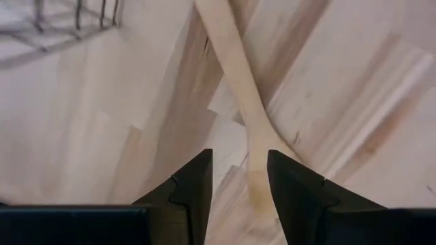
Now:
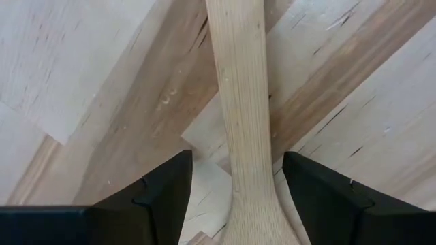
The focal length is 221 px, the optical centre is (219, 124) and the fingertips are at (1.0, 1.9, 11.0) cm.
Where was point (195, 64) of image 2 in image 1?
[206, 66]
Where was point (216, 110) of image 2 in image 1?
[225, 85]
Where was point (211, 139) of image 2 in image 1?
[224, 106]
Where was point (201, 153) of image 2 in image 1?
[221, 116]
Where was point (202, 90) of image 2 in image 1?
[214, 78]
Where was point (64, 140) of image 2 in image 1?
[141, 126]
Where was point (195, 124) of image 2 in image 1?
[214, 99]
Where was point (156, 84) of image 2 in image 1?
[188, 82]
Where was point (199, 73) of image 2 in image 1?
[209, 70]
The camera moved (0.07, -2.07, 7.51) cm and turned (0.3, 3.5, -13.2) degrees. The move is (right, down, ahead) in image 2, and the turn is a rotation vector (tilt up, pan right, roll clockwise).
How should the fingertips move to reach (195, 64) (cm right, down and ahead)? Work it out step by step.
Match in image 1: (206, 66)
Lens distortion: small, but there's too little parallax to triangulate reliably
Depth by eye ≈ 9.0 cm
Right of the camera = (x - centre x) · depth / focal length = (195 - 219) · 9.0 / 221 = -1.0 cm
Down from the camera = (y - centre y) · depth / focal length = (64 - 124) · 9.0 / 221 = -2.4 cm
Offset = (right, down, depth) - fingertips = (-1.0, -2.4, 9.0) - (1.0, 1.9, 11.0) = (-2.0, -4.3, -2.0) cm
Between the fingers? no
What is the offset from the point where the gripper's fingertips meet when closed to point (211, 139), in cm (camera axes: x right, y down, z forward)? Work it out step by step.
Match in image 1: (224, 106)
Lens distortion: small
With the camera's turn undone = (224, 106) rotated by (-0.3, -3.5, 13.2) degrees = (214, 107)
Parallax in y = 107 - 139 = -32 px
Pixels from centre = 107 - 124 = -17 px
Depth = (focal length · move down - pixels from centre · move ahead) / parallax = (221 · (-2.07) - (-17) · 7.51) / (-32) = (-457.47 - (-127.67)) / (-32) = -329.8 / (-32) = 10.3 cm
Right of the camera = (x - centre x) · depth / focal length = (211 - 219) · 10.3 / 221 = -0.4 cm
Down from the camera = (y - centre y) · depth / focal length = (139 - 124) · 10.3 / 221 = 0.7 cm
Offset = (right, down, depth) - fingertips = (-0.4, 0.7, 10.3) - (1.0, 1.9, 11.0) = (-1.4, -1.2, -0.7) cm
Between the fingers? maybe
